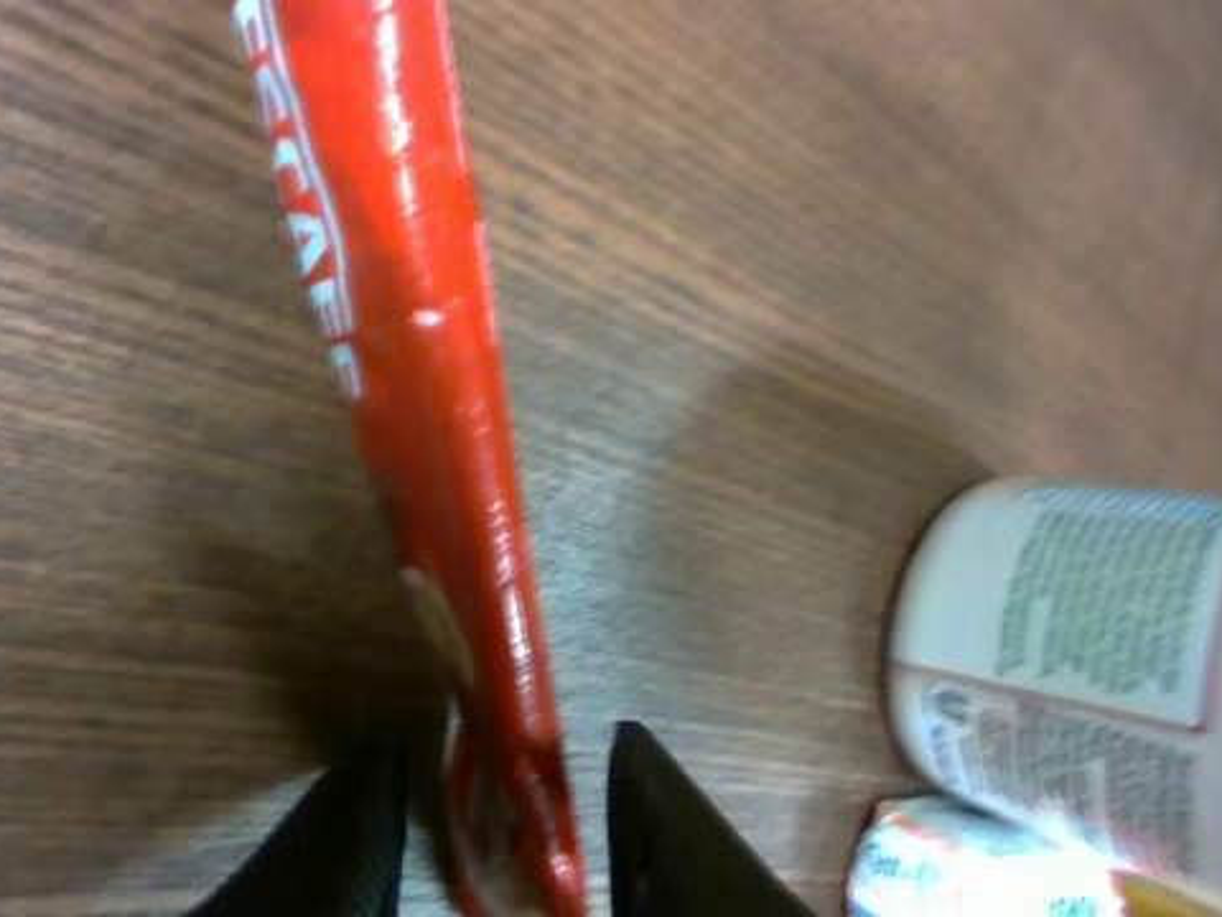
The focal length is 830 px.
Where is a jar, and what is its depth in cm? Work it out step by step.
Pixel: (1111, 653)
Endpoints: (1102, 854), (1131, 491)
Size in pixels = √((1131 − 1102)² + (854 − 491)²) = 364 px
Real size ≈ 5.9 cm
Depth = focal length × real size / size in pixels = 830 × 5.9 / 364 = 13.5 cm
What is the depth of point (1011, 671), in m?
0.137
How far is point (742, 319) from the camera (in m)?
0.132
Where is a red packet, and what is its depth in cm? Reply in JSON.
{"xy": [347, 54], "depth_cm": 8.7}
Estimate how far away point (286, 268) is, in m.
0.093
